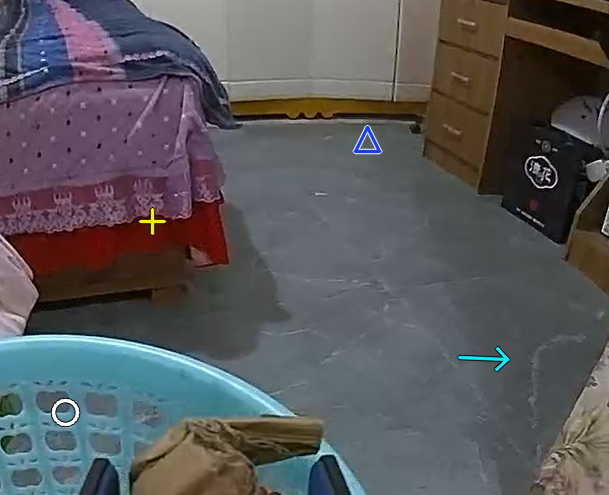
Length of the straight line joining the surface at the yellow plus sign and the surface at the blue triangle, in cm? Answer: About 147.1 centimetres.
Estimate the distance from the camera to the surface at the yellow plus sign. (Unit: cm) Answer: About 97.5 centimetres.
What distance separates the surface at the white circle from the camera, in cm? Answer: About 23.2 centimetres.
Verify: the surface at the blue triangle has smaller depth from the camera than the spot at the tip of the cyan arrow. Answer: No.
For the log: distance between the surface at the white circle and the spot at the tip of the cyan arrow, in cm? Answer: About 100.7 centimetres.
